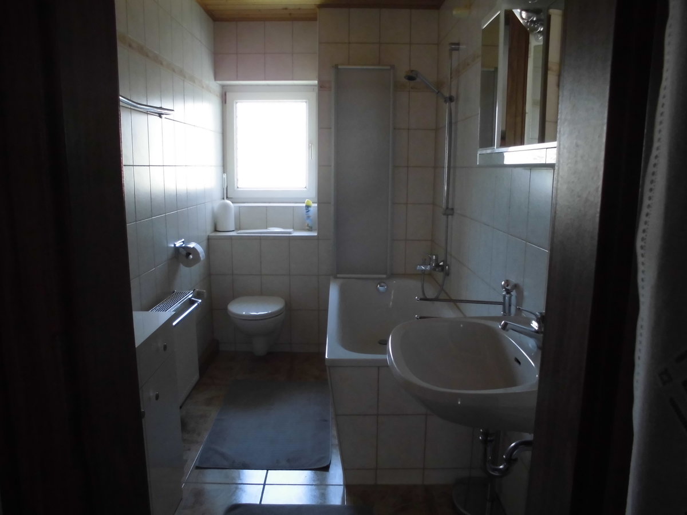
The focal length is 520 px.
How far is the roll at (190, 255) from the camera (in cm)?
285.8
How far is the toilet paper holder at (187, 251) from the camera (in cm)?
289.0
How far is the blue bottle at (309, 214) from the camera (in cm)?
378.3
